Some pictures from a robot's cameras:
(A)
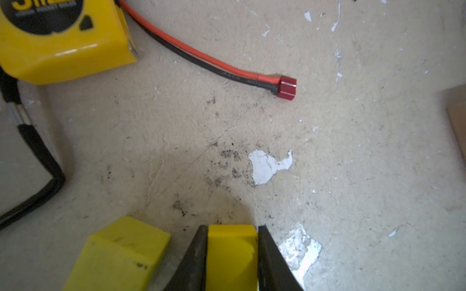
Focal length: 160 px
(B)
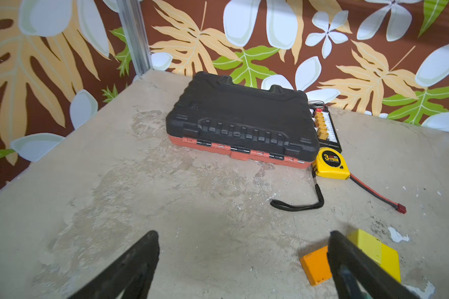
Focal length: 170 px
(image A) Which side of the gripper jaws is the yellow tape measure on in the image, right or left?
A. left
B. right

A

